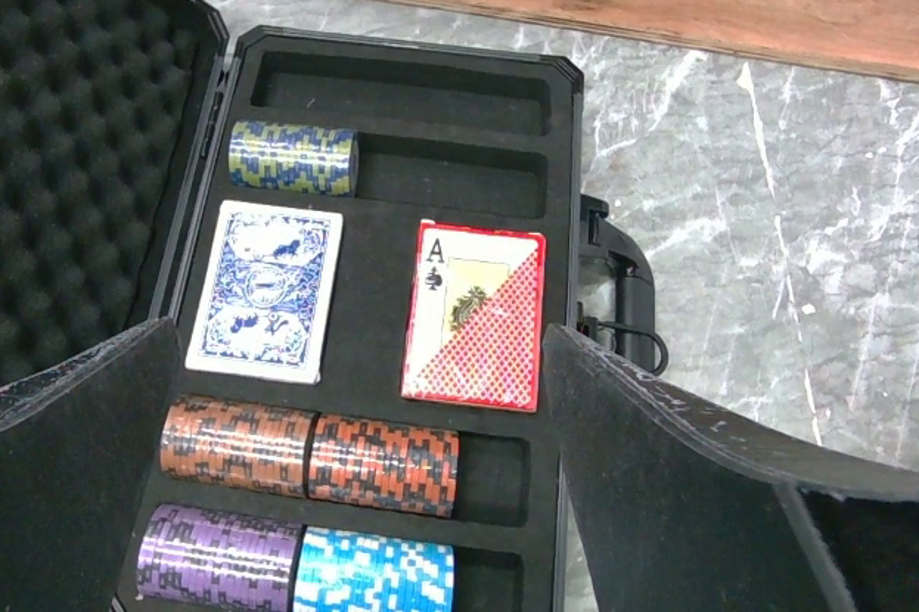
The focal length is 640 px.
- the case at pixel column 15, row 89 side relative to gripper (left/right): left
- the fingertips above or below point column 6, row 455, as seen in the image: above
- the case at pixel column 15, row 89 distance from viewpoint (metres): 0.312
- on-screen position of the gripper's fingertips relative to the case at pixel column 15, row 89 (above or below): below
